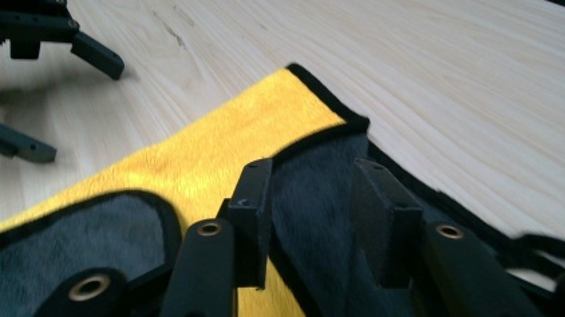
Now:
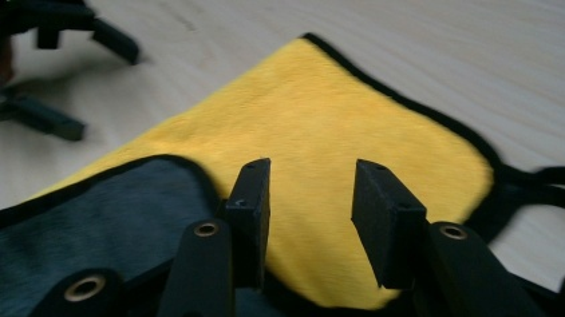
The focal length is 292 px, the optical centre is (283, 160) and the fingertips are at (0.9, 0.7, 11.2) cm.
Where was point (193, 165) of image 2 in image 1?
[163, 204]
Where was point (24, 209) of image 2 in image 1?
out of view
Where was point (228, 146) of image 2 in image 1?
[201, 183]
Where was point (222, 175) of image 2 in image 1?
[193, 217]
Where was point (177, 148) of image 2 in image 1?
[149, 182]
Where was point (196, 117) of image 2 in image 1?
[171, 149]
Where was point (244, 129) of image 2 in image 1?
[220, 163]
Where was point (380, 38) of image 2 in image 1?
[371, 68]
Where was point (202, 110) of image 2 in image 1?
[179, 142]
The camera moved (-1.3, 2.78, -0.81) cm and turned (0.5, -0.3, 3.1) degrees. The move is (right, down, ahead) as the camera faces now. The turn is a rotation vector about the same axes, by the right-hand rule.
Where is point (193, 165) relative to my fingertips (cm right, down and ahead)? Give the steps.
Match in image 1: (163, 204)
Lens distortion: small
Corrected for the turn = (163, 204) rotated by (-0.5, 0.3, -3.1) degrees = (167, 213)
Parallax in y = 213 - 165 = 48 px
Pixels from centre = 213 - 160 = 53 px
Depth = (focal length · move down - pixels from centre · move ahead) / parallax = (292 · 2.78 - 53 · (-0.81)) / 48 = (811.76 - (-42.93)) / 48 = 854.69 / 48 = 17.8 cm
Right of the camera = (x - centre x) · depth / focal length = (193 - 283) · 17.8 / 292 = -5.5 cm
Down from the camera = (y - centre y) · depth / focal length = (165 - 160) · 17.8 / 292 = 0.3 cm
Offset = (right, down, depth) - fingertips = (-5.5, 0.3, 17.8) - (0.9, 0.7, 11.2) = (-6.4, -0.4, 6.6) cm
Would the fingertips close on that exact spot? no
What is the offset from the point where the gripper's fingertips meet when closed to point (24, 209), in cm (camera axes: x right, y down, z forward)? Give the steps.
Match in image 1: out of view, so can't triangulate
Estimated depth ≈ 15.5 cm
Right of the camera ≈ -13.9 cm
Down from the camera ≈ 2.6 cm
Offset = (right, down, depth) - fingertips = (-13.9, 2.6, 15.5) - (0.9, 0.7, 11.2) = (-14.8, 1.9, 4.3) cm
Would the fingertips close on that exact spot? no
